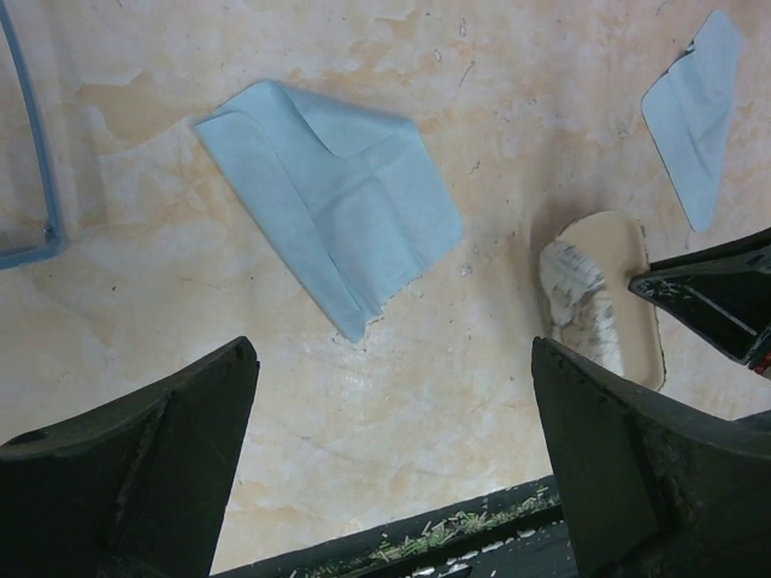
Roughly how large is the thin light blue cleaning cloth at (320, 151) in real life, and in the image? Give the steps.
Physical size: about 13.1 cm
Edges: (271, 81), (410, 279)
Size in the image = sqrt((410 - 271)^2 + (279 - 81)^2) = 242 px
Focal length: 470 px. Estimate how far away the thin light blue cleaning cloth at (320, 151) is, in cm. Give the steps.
Depth = focal length * physical size / size in the image = 470 * 13.1 / 242 = 25.4 cm
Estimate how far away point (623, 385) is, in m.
0.103
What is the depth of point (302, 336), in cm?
26.1
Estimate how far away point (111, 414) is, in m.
0.087
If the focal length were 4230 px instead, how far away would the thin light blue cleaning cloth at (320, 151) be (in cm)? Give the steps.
Depth = focal length * physical size / size in the image = 4230 * 13.1 / 242 = 229.0 cm
